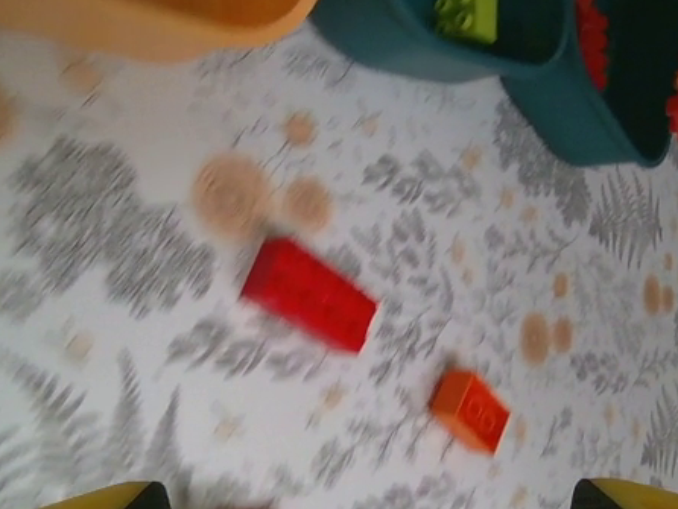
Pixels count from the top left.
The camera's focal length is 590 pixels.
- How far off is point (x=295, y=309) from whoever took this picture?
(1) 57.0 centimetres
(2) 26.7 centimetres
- 2
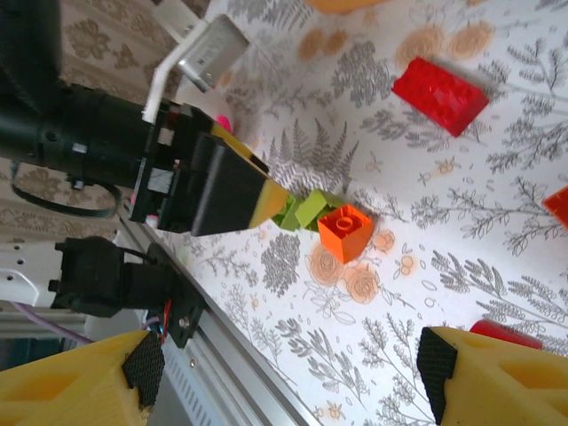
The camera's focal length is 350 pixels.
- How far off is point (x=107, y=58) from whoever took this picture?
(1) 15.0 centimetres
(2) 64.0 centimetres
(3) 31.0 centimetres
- 2
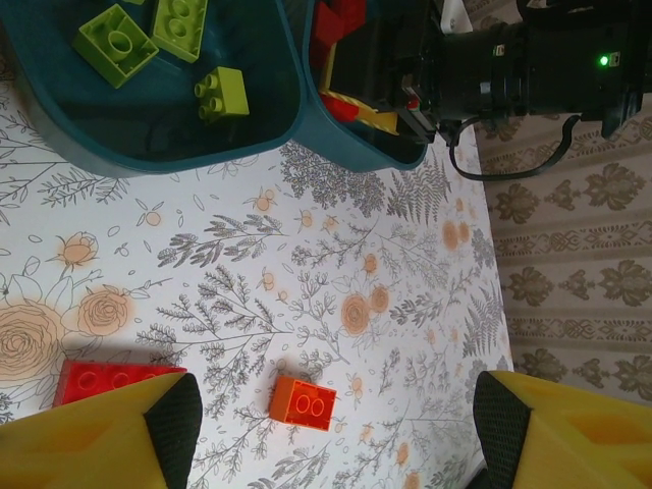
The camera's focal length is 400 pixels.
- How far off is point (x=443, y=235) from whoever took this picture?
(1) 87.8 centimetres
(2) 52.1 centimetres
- 2
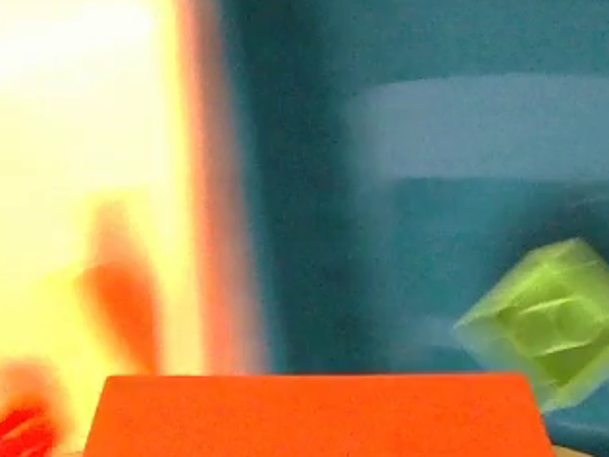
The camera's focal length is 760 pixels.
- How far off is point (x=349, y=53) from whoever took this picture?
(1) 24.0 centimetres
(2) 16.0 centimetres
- 1
